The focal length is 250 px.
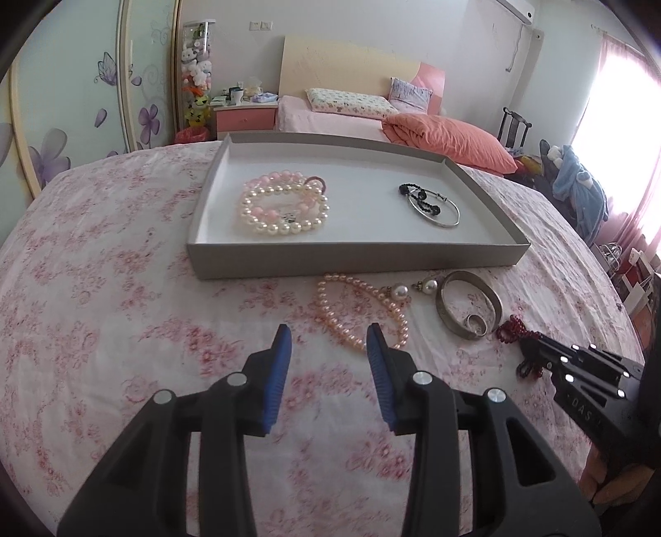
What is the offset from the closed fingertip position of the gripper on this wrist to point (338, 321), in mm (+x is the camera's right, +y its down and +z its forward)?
(6, 0, 35)

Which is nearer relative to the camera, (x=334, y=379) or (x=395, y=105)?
(x=334, y=379)

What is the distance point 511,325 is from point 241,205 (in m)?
0.259

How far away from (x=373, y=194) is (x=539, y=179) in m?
2.206

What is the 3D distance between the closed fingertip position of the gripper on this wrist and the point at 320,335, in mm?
28

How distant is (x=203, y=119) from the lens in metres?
1.551

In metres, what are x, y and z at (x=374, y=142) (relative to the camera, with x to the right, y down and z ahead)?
(0.063, -0.179, 0.322)

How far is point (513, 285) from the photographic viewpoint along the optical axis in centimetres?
22.3

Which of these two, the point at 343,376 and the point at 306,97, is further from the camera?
the point at 306,97

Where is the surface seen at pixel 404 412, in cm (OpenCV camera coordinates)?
(2.3, 4.3, 6.5)

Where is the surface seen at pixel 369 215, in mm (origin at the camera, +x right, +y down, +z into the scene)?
(40, -54, 249)

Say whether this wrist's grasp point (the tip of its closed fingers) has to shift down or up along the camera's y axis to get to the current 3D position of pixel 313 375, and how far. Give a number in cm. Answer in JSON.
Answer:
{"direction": "down", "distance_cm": 2.7}

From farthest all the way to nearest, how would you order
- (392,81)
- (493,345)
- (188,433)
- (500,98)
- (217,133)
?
(500,98), (392,81), (217,133), (493,345), (188,433)

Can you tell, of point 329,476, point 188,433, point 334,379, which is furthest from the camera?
point 334,379

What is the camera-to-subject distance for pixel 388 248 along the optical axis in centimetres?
17.5

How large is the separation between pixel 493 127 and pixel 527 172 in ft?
3.486

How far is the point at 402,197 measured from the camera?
0.939 ft

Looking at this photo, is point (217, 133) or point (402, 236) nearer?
point (402, 236)

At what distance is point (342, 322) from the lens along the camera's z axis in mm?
167

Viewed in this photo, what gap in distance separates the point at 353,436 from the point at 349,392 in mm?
27

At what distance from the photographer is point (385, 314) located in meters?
0.176

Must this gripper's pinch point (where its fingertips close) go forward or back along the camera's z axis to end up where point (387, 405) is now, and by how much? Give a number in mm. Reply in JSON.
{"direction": "back", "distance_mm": 57}

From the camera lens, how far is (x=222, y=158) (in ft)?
0.830

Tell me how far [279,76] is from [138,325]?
2.216 meters

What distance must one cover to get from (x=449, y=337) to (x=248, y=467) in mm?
159

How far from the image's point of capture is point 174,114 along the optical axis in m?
1.538

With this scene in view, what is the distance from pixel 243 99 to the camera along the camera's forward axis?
1.527 metres
